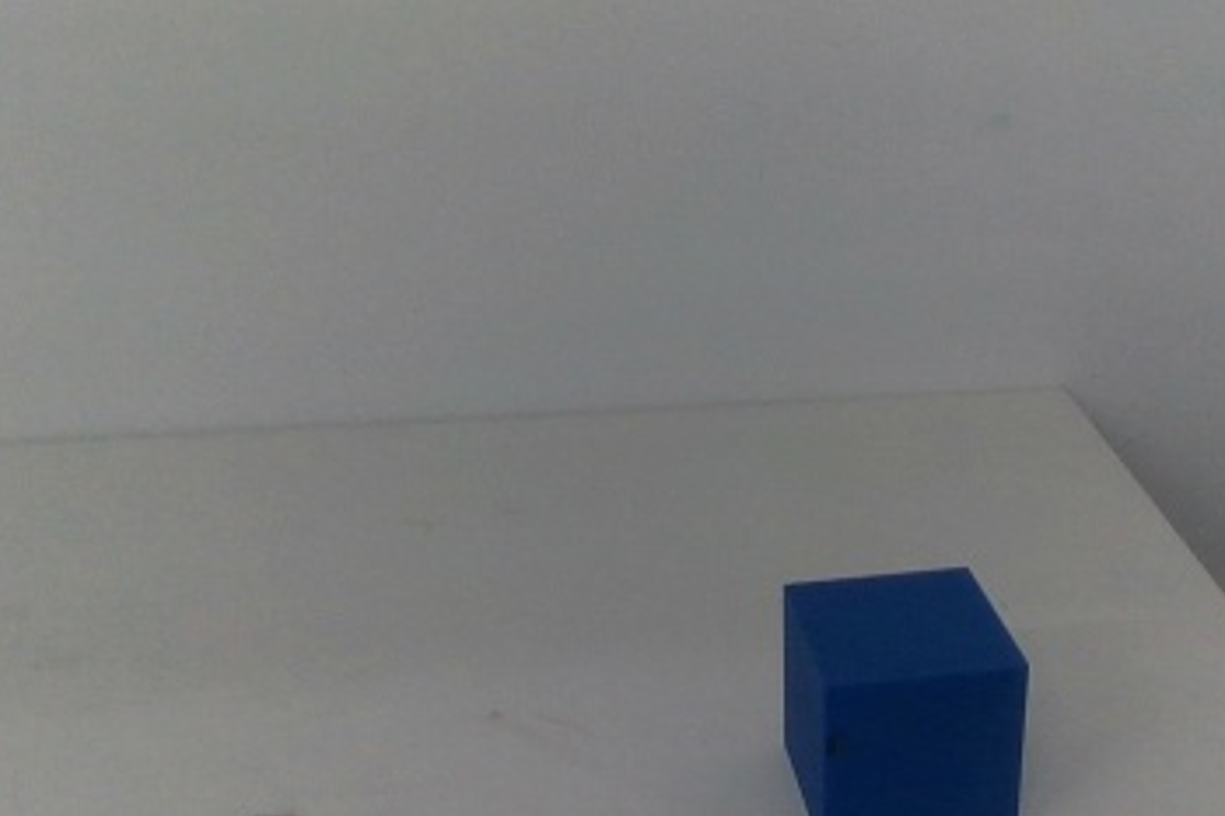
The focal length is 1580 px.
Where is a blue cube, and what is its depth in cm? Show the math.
Location: (901, 660)
Endpoints: (787, 722), (1024, 700)
Size in the image = sqrt((1024 - 787)**2 + (722 - 700)**2) = 238 px
Actual size ~ 6.2 cm
Distance = focal length * actual size / size in the image = 1580 * 6.2 / 238 = 41.2 cm
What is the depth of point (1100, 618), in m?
0.509
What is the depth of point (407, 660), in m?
0.488
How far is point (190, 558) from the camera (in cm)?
54.8
